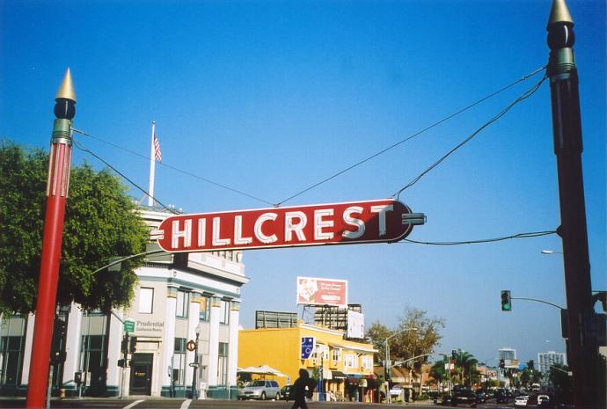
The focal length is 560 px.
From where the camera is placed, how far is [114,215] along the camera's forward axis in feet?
85.6

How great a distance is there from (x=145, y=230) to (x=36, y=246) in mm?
6171

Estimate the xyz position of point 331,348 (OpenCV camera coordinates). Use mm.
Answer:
(3200, 16660, 65125)

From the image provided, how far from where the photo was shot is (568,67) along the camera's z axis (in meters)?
11.3

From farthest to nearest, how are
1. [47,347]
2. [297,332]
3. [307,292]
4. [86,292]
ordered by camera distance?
[307,292] → [297,332] → [86,292] → [47,347]

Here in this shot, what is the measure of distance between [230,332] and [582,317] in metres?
44.5

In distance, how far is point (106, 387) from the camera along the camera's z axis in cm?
4138

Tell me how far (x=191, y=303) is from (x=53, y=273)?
106ft

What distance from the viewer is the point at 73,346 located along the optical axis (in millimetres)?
42438

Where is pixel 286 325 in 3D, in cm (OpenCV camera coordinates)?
(-232, 1627, 7612)

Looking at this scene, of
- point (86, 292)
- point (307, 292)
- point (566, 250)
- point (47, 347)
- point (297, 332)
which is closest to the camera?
point (566, 250)

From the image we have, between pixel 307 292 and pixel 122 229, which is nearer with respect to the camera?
pixel 122 229

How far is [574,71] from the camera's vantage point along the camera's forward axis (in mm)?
11414

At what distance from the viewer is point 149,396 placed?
4247 cm

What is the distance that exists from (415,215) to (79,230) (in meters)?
15.7

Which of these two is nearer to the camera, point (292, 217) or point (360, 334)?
point (292, 217)

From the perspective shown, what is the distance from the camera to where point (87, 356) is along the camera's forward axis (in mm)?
42500

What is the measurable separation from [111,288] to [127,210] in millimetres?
3861

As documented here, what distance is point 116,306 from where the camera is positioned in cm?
2888

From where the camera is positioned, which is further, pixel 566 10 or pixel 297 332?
pixel 297 332

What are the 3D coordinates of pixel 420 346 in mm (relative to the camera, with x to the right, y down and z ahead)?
(15579, 18905, 74812)

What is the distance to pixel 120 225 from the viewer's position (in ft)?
86.7

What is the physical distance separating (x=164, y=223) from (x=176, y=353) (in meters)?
29.3
